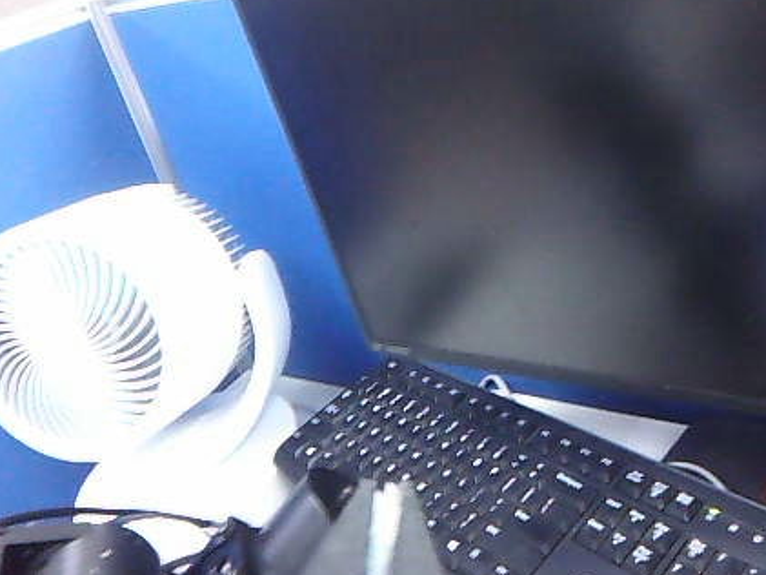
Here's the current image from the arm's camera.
From the end effector fingertips to the big dark monitor located at column 652, row 68 it is 30cm.
